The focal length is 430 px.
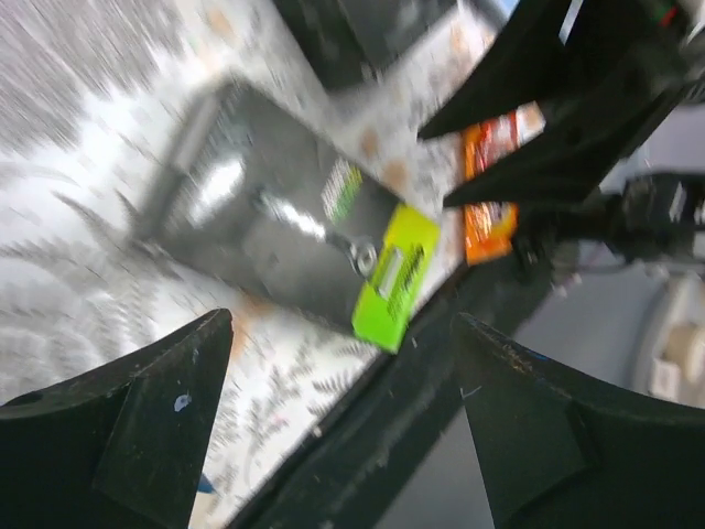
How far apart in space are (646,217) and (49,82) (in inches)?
19.33

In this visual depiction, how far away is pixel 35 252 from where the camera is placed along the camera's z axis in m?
0.21

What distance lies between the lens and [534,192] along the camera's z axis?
0.24 m

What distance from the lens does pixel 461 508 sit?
0.50m

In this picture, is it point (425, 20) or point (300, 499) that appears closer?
point (425, 20)

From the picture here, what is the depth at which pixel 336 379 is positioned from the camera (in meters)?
0.35

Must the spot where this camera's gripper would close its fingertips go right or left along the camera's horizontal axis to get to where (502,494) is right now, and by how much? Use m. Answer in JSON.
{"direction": "right", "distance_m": 0.039}

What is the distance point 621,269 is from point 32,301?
2.534 feet

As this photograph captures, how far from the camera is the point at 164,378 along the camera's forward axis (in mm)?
94

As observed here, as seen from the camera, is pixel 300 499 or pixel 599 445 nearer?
pixel 599 445

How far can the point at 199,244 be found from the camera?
20.9 cm

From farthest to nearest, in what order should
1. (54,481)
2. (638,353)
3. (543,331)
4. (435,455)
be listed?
(638,353), (543,331), (435,455), (54,481)

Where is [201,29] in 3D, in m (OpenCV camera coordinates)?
(-0.082, -0.137, 0.246)

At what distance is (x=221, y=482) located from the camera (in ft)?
0.97

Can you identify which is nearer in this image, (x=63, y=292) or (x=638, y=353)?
(x=63, y=292)

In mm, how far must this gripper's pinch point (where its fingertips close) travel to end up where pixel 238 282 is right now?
93

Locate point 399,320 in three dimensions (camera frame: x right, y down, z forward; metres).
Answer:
(0.039, 0.036, 0.306)

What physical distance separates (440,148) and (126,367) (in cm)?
34.5

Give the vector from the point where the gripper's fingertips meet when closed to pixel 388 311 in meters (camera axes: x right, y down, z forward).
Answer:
(0.032, 0.011, 0.149)

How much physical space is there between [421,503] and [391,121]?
37.7 cm

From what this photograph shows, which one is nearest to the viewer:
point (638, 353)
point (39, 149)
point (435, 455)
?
point (39, 149)

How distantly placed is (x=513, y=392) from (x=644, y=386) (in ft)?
2.69

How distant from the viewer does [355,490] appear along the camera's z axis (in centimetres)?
38.1

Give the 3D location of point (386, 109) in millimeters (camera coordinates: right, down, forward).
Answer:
(33, -125, 340)

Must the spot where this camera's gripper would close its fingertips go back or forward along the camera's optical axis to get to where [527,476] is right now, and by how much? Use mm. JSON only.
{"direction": "back", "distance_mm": 61}

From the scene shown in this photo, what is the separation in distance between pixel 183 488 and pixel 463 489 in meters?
0.47

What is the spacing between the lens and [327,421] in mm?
354
